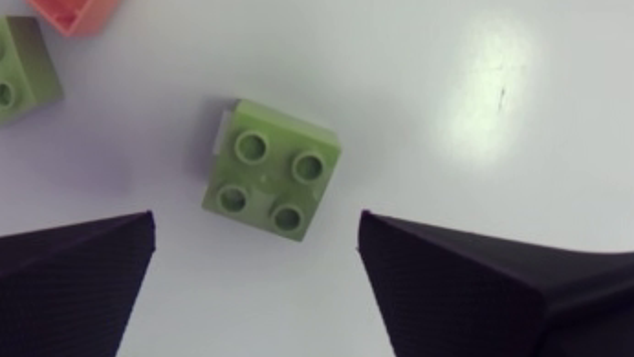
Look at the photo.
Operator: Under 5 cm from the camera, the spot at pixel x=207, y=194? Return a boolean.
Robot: False
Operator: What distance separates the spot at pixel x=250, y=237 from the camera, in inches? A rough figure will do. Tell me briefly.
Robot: The depth of the spot at pixel x=250, y=237 is 6 in.
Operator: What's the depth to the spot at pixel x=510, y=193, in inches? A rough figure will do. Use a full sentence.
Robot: The camera sees the spot at pixel x=510, y=193 at a depth of 6 in.
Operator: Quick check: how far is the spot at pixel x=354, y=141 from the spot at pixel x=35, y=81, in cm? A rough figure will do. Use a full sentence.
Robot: The 3D distance between the spot at pixel x=354, y=141 and the spot at pixel x=35, y=81 comes to 10 cm.
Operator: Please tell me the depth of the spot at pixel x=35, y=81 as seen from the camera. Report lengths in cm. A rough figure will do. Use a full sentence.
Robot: The z-distance from the camera to the spot at pixel x=35, y=81 is 10 cm.
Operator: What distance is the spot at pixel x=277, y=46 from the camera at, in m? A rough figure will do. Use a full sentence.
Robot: The range from the camera to the spot at pixel x=277, y=46 is 0.12 m.
